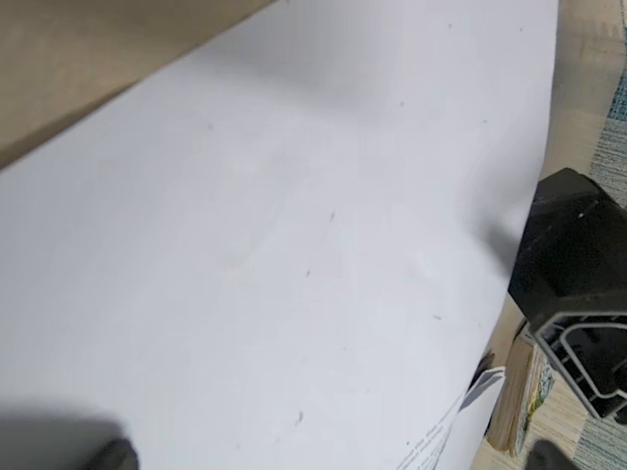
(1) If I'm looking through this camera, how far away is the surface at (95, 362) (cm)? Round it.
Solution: That's 8 centimetres.
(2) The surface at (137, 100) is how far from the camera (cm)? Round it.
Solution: Roughly 7 centimetres from the viewpoint.
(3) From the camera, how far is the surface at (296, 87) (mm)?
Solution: I'd say 96 millimetres.
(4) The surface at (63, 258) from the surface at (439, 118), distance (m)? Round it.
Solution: Roughly 0.11 metres in a straight line.
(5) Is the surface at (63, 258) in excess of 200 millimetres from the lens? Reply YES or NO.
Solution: NO.
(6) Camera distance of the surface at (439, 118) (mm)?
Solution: Approximately 150 millimetres.
